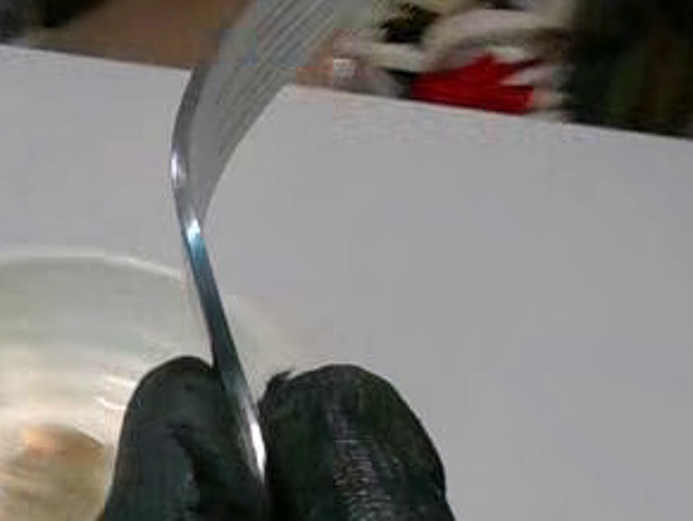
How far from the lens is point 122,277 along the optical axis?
1.135ft

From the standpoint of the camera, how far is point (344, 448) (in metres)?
0.08

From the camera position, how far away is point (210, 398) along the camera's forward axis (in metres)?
0.08

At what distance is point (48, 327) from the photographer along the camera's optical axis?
0.34 meters

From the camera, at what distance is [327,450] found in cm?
7.8

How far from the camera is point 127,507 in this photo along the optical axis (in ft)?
0.23

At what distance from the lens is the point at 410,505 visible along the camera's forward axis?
0.07m

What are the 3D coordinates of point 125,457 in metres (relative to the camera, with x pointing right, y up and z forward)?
(-0.018, -0.016, 0.076)

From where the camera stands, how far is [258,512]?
72mm

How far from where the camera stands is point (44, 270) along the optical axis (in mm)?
341
